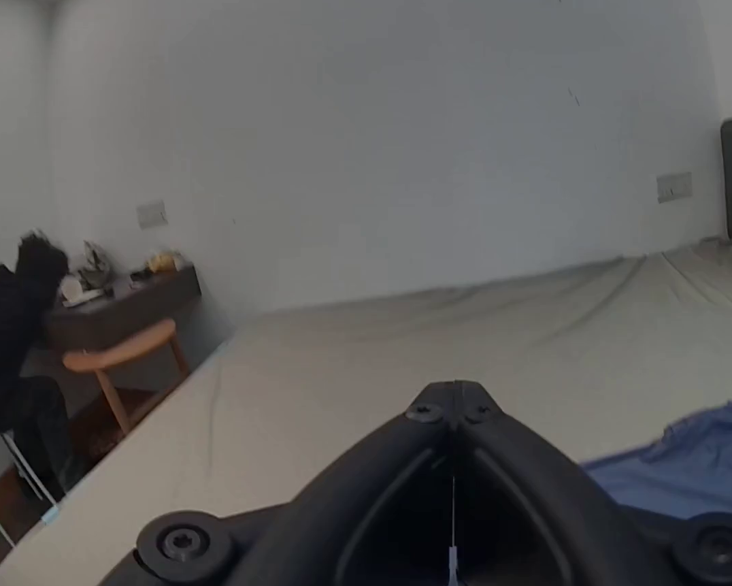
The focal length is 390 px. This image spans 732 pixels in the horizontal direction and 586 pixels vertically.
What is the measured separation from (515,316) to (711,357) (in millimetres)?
562

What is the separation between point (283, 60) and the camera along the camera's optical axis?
125.8cm

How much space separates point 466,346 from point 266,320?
32.12 inches

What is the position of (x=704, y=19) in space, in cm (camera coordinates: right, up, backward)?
(132.3, 106.2, -83.5)

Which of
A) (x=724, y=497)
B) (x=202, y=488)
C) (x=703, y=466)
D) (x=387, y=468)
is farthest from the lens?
(x=202, y=488)

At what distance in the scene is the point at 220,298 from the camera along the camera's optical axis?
1.635 metres

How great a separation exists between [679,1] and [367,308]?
69.89 inches

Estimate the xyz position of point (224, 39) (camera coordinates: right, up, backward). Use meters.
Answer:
(-0.622, 0.958, -1.271)

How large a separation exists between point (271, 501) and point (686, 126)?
1750mm

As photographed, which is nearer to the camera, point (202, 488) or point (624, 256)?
point (202, 488)

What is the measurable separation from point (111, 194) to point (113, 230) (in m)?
0.171

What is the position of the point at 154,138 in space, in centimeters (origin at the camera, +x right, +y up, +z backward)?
(-95.5, 60.7, -146.4)

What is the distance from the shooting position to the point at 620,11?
3.091 ft

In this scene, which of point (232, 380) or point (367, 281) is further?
point (367, 281)

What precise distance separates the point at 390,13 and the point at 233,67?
0.650 metres

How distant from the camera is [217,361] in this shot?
3.956 ft

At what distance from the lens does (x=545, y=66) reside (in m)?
1.087

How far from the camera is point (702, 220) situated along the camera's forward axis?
3.709 feet

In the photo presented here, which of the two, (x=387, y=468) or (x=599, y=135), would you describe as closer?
(x=387, y=468)

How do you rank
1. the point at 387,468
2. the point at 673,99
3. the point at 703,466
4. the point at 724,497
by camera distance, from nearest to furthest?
the point at 387,468 → the point at 724,497 → the point at 703,466 → the point at 673,99

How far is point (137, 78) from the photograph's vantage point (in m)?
1.397

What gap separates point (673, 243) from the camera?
1192mm

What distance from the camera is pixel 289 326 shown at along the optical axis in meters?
1.390
